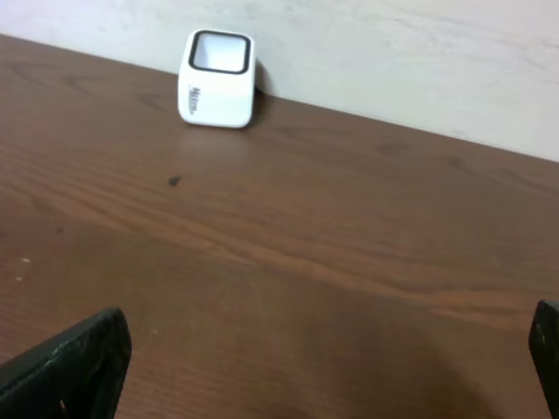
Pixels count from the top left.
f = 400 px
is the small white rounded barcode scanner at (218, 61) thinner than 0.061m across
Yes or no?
No
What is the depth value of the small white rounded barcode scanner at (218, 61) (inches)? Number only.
19.4
